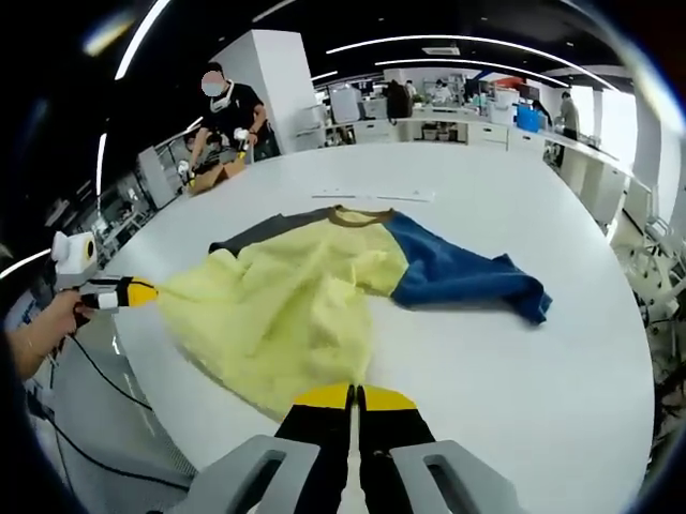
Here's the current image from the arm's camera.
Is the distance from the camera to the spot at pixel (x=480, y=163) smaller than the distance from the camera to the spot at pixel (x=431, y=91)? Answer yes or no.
Yes
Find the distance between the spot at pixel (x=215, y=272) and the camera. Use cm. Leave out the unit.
29.3
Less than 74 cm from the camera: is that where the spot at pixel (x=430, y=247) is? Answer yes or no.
Yes
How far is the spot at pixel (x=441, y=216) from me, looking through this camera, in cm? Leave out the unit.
37.9
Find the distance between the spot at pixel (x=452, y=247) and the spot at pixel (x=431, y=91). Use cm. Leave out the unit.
586.2
